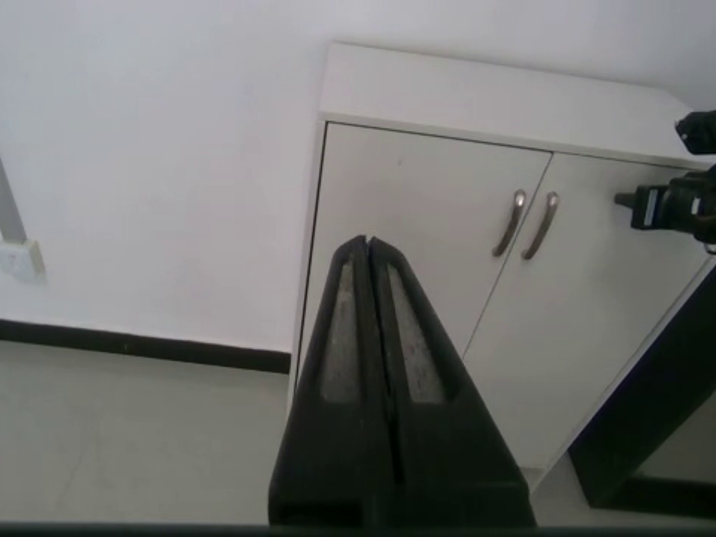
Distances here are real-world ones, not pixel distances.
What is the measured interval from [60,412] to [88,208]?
0.446 meters

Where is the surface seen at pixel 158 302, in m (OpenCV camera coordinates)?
(-0.419, 0.070, 1.003)

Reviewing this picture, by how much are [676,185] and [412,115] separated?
9.74 inches

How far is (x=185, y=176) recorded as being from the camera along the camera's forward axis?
0.823 meters

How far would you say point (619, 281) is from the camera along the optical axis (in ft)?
2.055

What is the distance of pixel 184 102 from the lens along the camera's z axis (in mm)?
745

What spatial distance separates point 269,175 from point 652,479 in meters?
0.909

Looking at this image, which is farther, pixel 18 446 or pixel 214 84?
pixel 18 446

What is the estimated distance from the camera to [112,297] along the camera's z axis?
3.259 feet

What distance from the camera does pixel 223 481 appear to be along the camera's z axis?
92.9 centimetres

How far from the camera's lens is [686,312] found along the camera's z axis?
81.2cm

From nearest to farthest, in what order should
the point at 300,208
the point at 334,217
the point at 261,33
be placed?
the point at 334,217 → the point at 261,33 → the point at 300,208

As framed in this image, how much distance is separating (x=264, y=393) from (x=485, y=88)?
779mm

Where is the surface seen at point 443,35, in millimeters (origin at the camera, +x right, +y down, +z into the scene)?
(119, -328, 698)

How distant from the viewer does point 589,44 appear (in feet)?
2.334

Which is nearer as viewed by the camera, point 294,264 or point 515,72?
point 515,72

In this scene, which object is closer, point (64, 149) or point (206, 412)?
point (64, 149)

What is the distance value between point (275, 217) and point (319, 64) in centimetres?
27.6

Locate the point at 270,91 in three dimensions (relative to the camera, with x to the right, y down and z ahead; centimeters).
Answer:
(-13.3, -26.9, 73.8)

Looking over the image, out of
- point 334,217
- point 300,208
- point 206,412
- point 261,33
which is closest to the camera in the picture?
point 334,217

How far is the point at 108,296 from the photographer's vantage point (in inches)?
39.11

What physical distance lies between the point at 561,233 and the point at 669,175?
4.64 inches

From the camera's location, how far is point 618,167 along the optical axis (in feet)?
1.731
